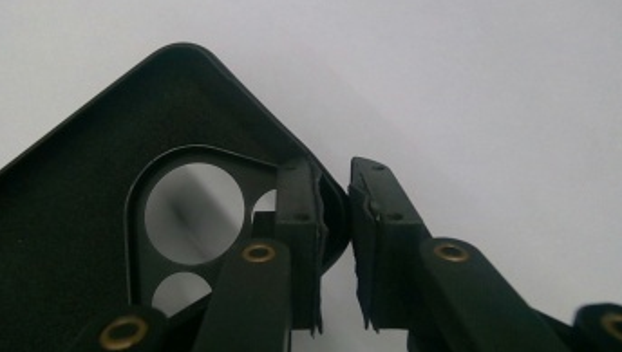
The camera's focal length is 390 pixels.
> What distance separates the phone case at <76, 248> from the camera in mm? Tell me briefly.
About 90 millimetres.
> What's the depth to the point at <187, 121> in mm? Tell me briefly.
97 millimetres.
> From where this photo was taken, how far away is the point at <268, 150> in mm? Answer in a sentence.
Its depth is about 96 millimetres.
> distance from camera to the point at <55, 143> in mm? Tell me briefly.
Looks like 95 millimetres.
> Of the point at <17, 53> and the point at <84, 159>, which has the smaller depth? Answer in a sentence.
The point at <84, 159> is closer to the camera.
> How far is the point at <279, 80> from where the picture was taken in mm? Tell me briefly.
About 178 millimetres from the camera.
